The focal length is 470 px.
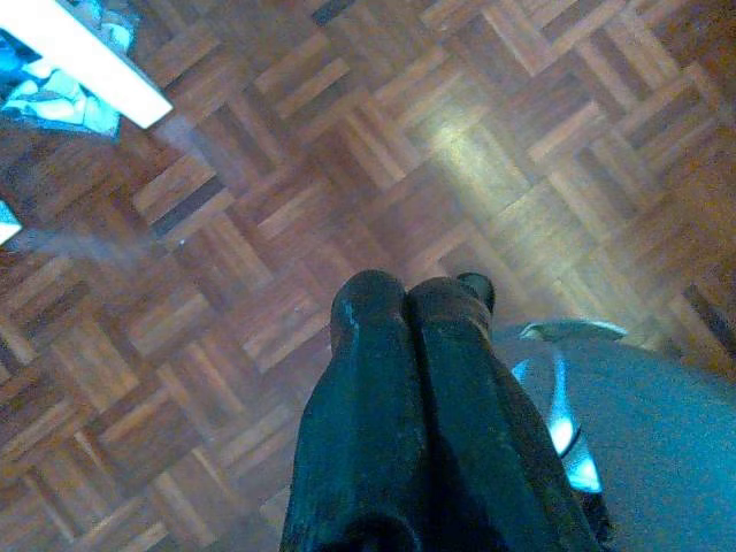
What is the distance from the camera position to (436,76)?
658mm

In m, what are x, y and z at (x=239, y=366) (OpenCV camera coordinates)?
(-0.188, 0.125, 0.676)

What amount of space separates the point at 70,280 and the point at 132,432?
0.24 meters

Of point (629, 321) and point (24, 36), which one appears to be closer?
point (24, 36)

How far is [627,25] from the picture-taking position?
25.71 inches

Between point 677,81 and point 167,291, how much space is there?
79.5 centimetres

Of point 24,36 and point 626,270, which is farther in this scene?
point 626,270

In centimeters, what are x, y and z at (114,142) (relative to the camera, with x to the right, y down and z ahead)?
(-37.7, -20.6, 68.4)

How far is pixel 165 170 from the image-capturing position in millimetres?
679

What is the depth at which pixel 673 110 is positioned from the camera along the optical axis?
647 mm

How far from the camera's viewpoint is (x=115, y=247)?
685 mm

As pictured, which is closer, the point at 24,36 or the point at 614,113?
the point at 24,36

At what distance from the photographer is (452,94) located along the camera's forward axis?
658 millimetres

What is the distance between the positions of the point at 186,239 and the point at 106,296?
0.15 m

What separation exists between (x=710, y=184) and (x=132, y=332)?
0.85 metres

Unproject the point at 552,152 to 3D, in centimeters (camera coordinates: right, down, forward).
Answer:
(25.9, -18.1, 65.0)

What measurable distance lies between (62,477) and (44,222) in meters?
0.38

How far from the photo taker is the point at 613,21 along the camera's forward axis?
25.74 inches

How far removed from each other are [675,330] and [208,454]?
68.7 cm

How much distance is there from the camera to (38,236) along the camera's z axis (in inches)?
27.18

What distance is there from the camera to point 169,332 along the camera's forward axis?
2.234 ft
